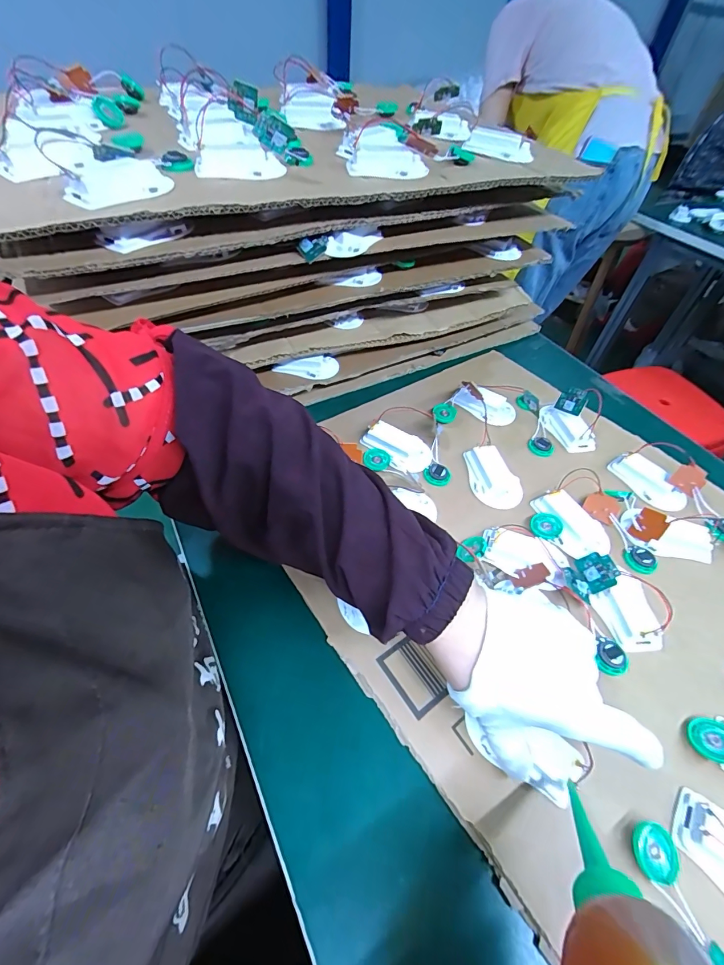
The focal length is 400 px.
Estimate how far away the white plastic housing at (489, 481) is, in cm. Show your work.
Endpoints: (469, 449), (513, 508)
True span ≈ 7.9 cm
Span in the image = √((513 - 469)² + (508 - 449)²) = 74 px
Distance from the camera = focal length × true span / span in the image = 400 × 7.9 / 74 = 42.7 cm
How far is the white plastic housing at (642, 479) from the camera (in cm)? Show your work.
Endpoints: (619, 456), (682, 510)
True span ≈ 9.0 cm
Span in the image = √((682 - 619)² + (510 - 456)²) = 83 px
Distance from the camera = focal length × true span / span in the image = 400 × 9.0 / 83 = 43.4 cm
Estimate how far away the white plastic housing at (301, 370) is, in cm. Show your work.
Endpoints: (272, 371), (339, 363)
True span ≈ 8.3 cm
Span in the image = √((339 - 272)² + (371 - 363)²) = 67 px
Distance from the camera = focal length × true span / span in the image = 400 × 8.3 / 67 = 49.6 cm
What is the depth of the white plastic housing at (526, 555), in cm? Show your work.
Endpoints: (482, 537), (561, 570)
True span ≈ 7.7 cm
Span in the image = √((561 - 482)² + (570 - 537)²) = 86 px
Distance from the camera = focal length × true span / span in the image = 400 × 7.7 / 86 = 35.8 cm
